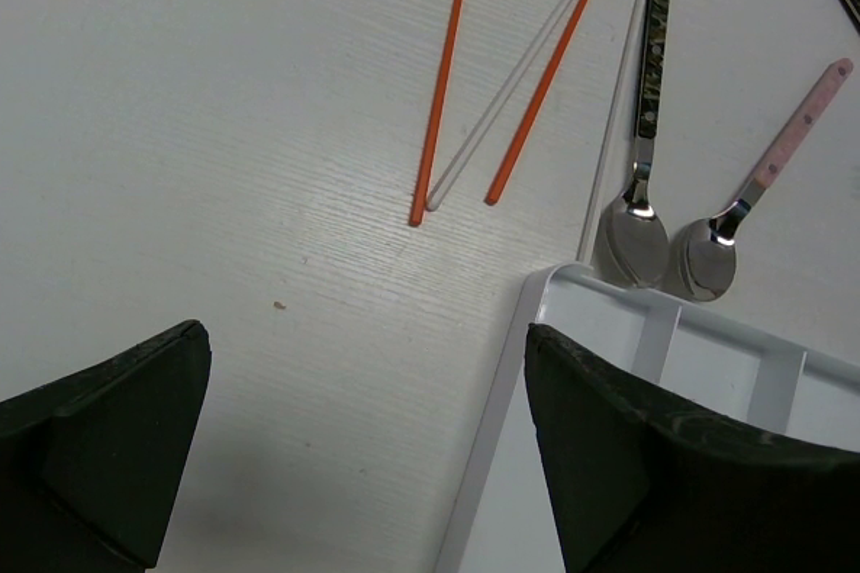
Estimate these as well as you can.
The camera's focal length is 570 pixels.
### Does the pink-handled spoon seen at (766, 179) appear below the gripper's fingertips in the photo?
No.

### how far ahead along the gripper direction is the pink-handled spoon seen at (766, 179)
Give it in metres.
The pink-handled spoon seen at (766, 179) is 0.194 m ahead.

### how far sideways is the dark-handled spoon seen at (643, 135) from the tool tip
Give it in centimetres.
It's 16.4 cm right.

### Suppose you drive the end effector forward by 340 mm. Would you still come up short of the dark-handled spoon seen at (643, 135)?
No

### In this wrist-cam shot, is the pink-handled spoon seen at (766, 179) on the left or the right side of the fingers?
Right for the pink-handled spoon seen at (766, 179).

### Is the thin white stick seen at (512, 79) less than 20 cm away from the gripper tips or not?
No

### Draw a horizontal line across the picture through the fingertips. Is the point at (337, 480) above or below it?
In the picture, the point at (337, 480) is below the fingertips.

